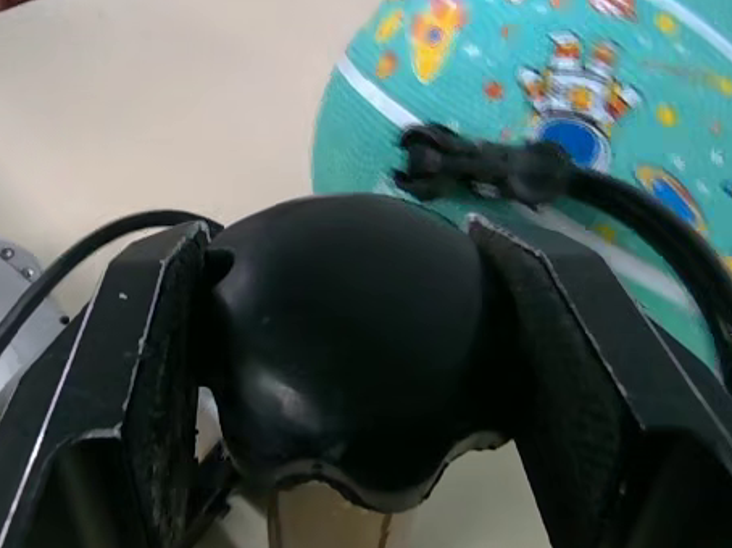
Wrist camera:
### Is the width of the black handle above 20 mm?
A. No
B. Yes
B

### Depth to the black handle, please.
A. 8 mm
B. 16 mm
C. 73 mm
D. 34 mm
C

